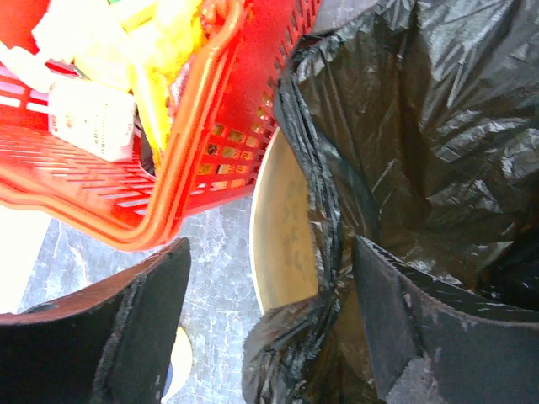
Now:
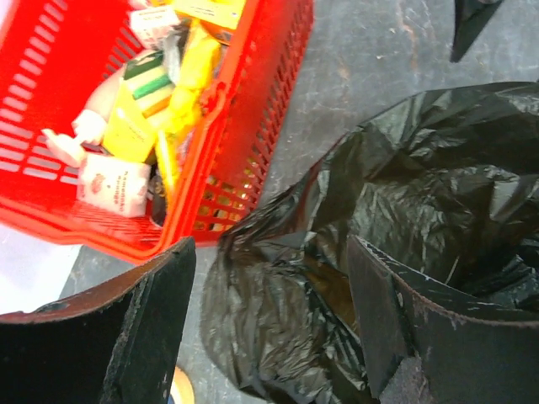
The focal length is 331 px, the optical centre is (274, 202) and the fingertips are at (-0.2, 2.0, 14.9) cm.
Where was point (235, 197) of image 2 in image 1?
[243, 146]
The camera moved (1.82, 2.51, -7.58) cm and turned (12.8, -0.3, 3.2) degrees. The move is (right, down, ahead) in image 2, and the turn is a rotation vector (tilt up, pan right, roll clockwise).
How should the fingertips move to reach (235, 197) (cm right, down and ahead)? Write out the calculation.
Same point in image 1: (243, 146)
Lens distortion: small
With the camera's turn undone = (243, 146) rotated by (-12.8, 0.3, -3.2) degrees = (244, 222)
Shift in y = 222 - 197 = 25 px
Pixels from centre = 222 - 202 = 20 px
Depth = (focal length * move down - pixels from centre * move ahead) / shift = (331 * 2.51 - 20 * (-7.58)) / 25 = (830.81 - (-151.6)) / 25 = 982.41 / 25 = 39.3 cm
Right of the camera = (x - centre x) * depth / focal length = (235 - 274) * 39.3 / 331 = -4.6 cm
Down from the camera = (y - centre y) * depth / focal length = (197 - 202) * 39.3 / 331 = -0.6 cm
Offset = (right, down, depth) - fingertips = (-4.6, -0.6, 39.3) - (-0.2, 2.0, 14.9) = (-4.4, -2.6, 24.4) cm
Between the fingers? no
